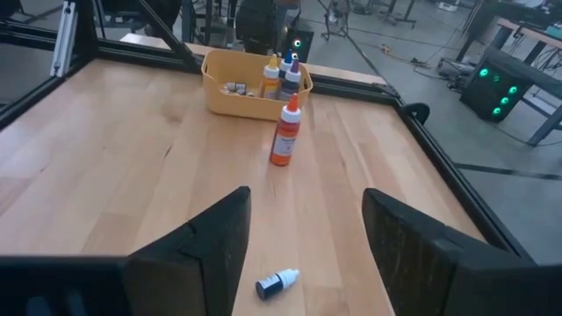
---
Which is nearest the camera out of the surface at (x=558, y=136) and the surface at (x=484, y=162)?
surface at (x=484, y=162)
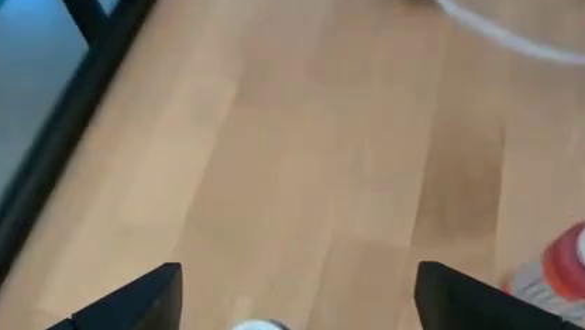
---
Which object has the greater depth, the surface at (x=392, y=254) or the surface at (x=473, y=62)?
surface at (x=473, y=62)
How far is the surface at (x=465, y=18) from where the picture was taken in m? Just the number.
0.361
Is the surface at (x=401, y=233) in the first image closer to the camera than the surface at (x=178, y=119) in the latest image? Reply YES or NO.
YES
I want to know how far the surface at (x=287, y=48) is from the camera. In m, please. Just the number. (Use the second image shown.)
0.358
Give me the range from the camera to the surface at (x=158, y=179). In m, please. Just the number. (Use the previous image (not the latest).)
0.387
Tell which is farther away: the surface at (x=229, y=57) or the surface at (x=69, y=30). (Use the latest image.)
surface at (x=69, y=30)
